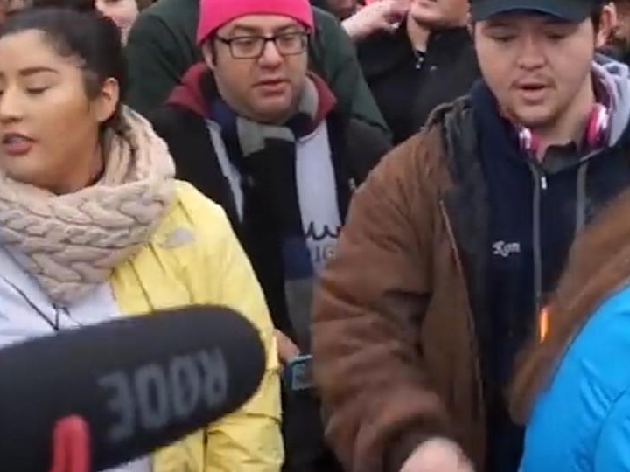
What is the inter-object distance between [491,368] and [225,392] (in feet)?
5.00

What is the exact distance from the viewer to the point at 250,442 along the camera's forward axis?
8.87ft

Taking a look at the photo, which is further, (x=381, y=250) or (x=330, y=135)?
(x=330, y=135)

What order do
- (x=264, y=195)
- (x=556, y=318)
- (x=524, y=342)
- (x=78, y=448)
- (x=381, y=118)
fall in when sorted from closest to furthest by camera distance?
1. (x=78, y=448)
2. (x=556, y=318)
3. (x=524, y=342)
4. (x=264, y=195)
5. (x=381, y=118)

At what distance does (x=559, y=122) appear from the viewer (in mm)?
2487

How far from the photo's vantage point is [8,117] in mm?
2665

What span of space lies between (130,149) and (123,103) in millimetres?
133

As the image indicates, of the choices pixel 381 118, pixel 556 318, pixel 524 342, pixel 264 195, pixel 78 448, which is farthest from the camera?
pixel 381 118

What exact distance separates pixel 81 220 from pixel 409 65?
2125mm

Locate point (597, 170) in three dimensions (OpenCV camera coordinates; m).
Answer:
(0.44, -0.10, 2.48)

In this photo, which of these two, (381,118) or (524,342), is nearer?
(524,342)

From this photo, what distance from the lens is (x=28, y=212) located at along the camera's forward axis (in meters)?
2.54

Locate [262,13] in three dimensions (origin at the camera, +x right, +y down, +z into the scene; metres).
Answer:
(-0.12, -0.50, 3.60)

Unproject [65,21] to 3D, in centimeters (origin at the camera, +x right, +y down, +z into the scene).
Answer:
(-43, -37, 279)

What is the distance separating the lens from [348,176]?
347 cm

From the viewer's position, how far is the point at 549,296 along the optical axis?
236cm

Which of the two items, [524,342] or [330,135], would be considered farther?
[330,135]

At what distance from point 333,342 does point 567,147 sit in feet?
1.55

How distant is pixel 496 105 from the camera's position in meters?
2.52

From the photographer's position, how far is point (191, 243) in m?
2.70

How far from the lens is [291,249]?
338 cm

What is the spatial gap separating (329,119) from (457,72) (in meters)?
0.93

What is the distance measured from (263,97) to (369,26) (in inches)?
49.7
